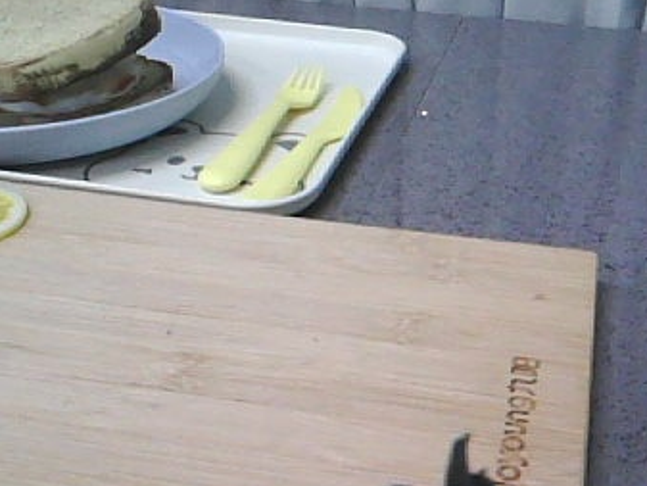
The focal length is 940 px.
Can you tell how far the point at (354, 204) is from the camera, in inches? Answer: 19.1
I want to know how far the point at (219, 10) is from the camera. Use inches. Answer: 30.0
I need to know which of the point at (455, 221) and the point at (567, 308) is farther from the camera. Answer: point at (455, 221)
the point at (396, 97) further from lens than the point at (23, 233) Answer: Yes
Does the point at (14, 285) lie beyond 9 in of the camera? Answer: Yes
